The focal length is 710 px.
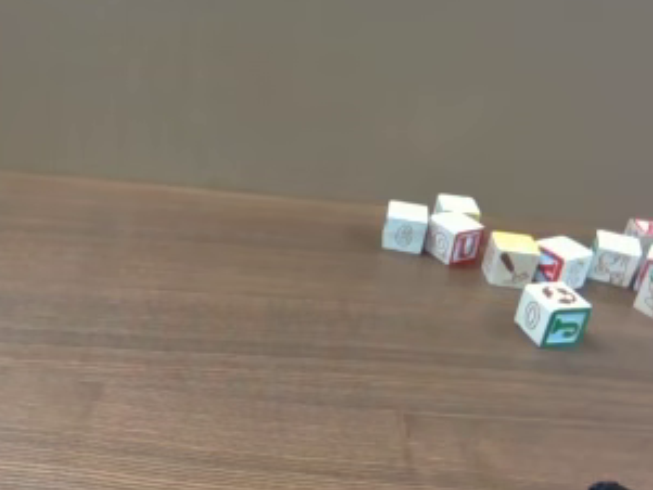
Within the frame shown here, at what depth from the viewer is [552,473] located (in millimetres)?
364

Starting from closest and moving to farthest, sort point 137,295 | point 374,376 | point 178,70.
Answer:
point 374,376 < point 137,295 < point 178,70

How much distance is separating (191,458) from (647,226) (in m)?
0.428

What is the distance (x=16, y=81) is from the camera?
571mm

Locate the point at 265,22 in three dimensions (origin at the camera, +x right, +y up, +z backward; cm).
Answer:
(-5.0, 17.6, -56.4)

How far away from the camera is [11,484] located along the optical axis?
29.7 centimetres

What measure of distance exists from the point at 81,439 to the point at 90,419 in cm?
1.5

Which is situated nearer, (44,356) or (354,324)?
(44,356)

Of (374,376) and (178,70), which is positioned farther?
(178,70)

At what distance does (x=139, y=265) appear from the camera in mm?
483

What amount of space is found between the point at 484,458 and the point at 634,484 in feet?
0.242

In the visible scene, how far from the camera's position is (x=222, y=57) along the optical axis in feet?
1.885

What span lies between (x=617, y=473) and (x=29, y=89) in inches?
20.16

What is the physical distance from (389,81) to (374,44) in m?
0.033

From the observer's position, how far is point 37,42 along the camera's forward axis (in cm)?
55.9

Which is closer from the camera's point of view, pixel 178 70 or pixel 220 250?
pixel 220 250

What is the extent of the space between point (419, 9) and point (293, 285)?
24.3 cm

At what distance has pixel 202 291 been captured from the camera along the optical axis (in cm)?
46.6

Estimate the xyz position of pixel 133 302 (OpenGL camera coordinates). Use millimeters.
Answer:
(-125, -37, -443)

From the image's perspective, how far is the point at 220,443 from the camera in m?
0.344

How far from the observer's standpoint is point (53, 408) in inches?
13.54

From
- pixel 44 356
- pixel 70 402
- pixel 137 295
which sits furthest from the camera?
pixel 137 295

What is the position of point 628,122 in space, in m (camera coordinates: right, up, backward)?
(0.246, 0.101, -0.620)
